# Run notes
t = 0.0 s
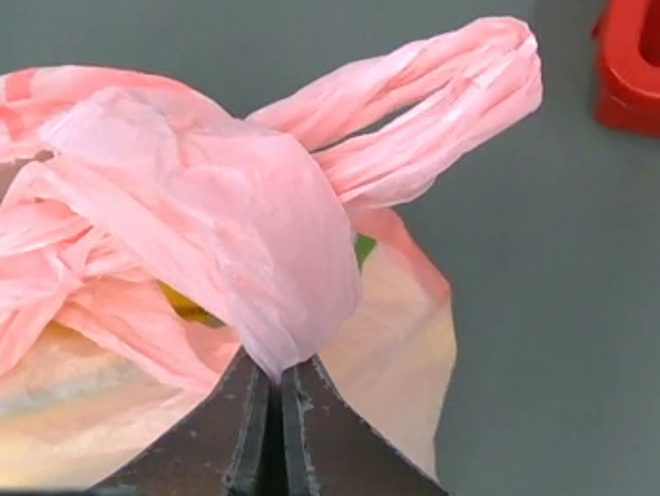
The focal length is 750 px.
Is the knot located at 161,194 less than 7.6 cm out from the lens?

nope

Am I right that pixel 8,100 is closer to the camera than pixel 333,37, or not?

yep

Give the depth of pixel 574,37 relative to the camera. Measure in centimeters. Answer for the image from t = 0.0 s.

38.2

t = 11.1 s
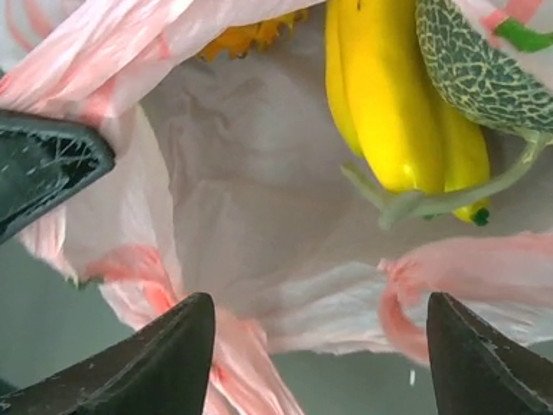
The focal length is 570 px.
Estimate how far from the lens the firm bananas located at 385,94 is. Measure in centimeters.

22.7

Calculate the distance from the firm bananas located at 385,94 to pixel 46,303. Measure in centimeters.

31.7

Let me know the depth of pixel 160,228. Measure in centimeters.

21.5

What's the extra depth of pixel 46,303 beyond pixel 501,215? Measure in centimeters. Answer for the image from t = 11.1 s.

16.1

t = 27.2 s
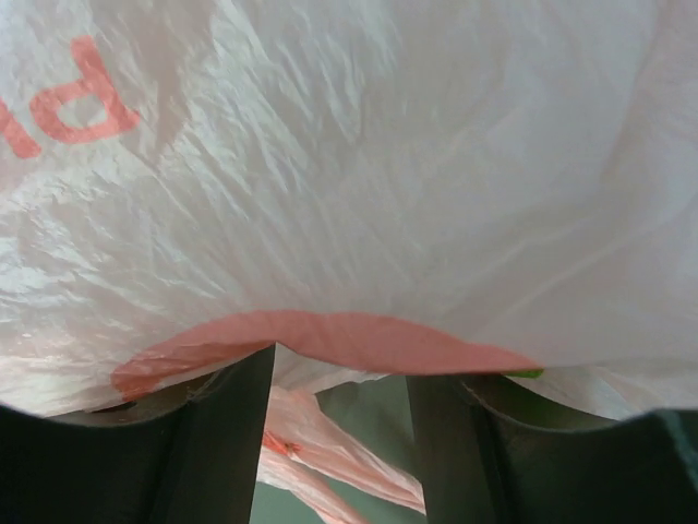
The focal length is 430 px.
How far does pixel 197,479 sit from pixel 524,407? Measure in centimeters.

5.8

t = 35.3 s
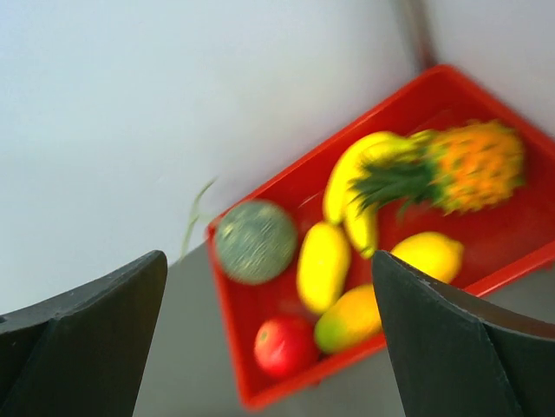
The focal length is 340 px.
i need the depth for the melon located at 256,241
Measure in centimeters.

45.8

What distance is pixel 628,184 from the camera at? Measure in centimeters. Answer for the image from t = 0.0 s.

36.4

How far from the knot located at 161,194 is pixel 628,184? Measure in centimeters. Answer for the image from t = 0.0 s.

28.0

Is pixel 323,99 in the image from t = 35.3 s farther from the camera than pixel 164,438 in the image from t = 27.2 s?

yep

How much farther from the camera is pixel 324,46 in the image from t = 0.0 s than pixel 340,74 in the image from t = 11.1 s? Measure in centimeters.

12.2

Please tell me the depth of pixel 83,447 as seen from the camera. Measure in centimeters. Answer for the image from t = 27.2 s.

4.3

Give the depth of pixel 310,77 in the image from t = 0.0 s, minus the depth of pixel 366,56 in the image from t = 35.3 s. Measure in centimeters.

-9.3

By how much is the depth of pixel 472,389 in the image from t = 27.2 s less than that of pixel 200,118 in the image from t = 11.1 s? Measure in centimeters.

28.5

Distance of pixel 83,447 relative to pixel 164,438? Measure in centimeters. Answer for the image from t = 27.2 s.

1.7

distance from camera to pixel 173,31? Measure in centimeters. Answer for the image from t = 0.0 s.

39.4

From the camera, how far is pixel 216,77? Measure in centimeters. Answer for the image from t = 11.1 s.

36.4

